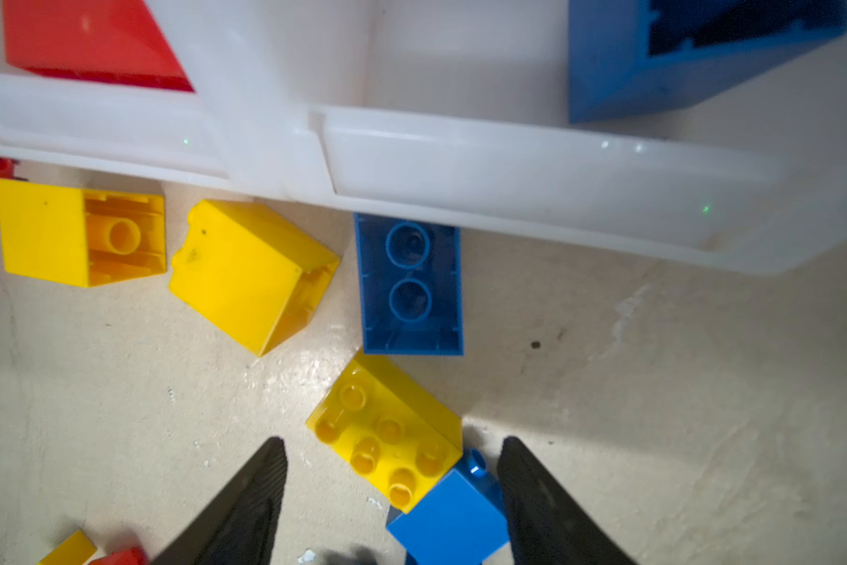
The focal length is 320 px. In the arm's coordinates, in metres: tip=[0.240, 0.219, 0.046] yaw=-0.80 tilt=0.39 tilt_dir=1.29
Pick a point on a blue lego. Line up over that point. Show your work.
Blue lego: pixel (409, 254)
Spot straight below the gripper: (403, 432)
Error right in the picture ~ 0.001 m
Error up in the picture ~ 0.058 m
Picture right, in the arm's axes = (cos(yaw), sin(yaw)) = (cos(-0.80), sin(-0.80)) = (0.697, -0.717)
Picture up, in the arm's axes = (-sin(yaw), cos(yaw)) = (0.717, 0.697)
Move = error right * picture right + error up * picture up = 0.001 * (0.697, -0.717) + 0.058 * (0.717, 0.697) = (0.042, 0.040) m
Target = tip + move = (0.240, 0.219) + (0.042, 0.040) = (0.282, 0.259) m
Length of the move = sqrt(0.042**2 + 0.040**2) = 0.058 m
Lined up before moving (within 0.02 m)? 0.058 >= 0.02, so no
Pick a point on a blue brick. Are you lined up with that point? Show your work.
Blue brick: pixel (452, 530)
Spot straight below the gripper: (403, 432)
Error right in the picture ~ 0.018 m
Error up in the picture ~ -0.036 m
Picture right, in the arm's axes = (cos(yaw), sin(yaw)) = (cos(-0.80), sin(-0.80)) = (0.697, -0.717)
Picture up, in the arm's axes = (-sin(yaw), cos(yaw)) = (0.717, 0.697)
Move = error right * picture right + error up * picture up = 0.018 * (0.697, -0.717) + (-0.036) * (0.717, 0.697) = (-0.013, -0.038) m
Target = tip + move = (0.240, 0.219) + (-0.013, -0.038) = (0.227, 0.181) m
Length of the move = sqrt((-0.013)**2 + (-0.038)**2) = 0.040 m
Lined up (within 0.02 m)? 0.040 >= 0.02, so no
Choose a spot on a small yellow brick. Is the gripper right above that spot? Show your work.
Small yellow brick: pixel (76, 546)
Spot straight below the gripper: (403, 432)
Error right in the picture ~ -0.186 m
Error up in the picture ~ -0.098 m
Picture right, in the arm's axes = (cos(yaw), sin(yaw)) = (cos(-0.80), sin(-0.80)) = (0.697, -0.717)
Picture up, in the arm's axes = (-sin(yaw), cos(yaw)) = (0.717, 0.697)
Move = error right * picture right + error up * picture up = -0.186 * (0.697, -0.717) + (-0.098) * (0.717, 0.697) = (-0.200, 0.065) m
Target = tip + move = (0.240, 0.219) + (-0.200, 0.065) = (0.040, 0.284) m
Length of the move = sqrt((-0.200)**2 + 0.065**2) = 0.210 m
Lined up (within 0.02 m)? 0.210 >= 0.02, so no
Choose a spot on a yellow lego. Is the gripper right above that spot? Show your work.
Yellow lego: pixel (252, 271)
Spot straight below the gripper: (403, 432)
Error right in the picture ~ -0.045 m
Error up in the picture ~ 0.052 m
Picture right, in the arm's axes = (cos(yaw), sin(yaw)) = (cos(-0.80), sin(-0.80)) = (0.697, -0.717)
Picture up, in the arm's axes = (-sin(yaw), cos(yaw)) = (0.717, 0.697)
Move = error right * picture right + error up * picture up = -0.045 * (0.697, -0.717) + 0.052 * (0.717, 0.697) = (0.006, 0.069) m
Target = tip + move = (0.240, 0.219) + (0.006, 0.069) = (0.246, 0.288) m
Length of the move = sqrt(0.006**2 + 0.069**2) = 0.069 m
Lined up (within 0.02 m)? 0.069 >= 0.02, so no
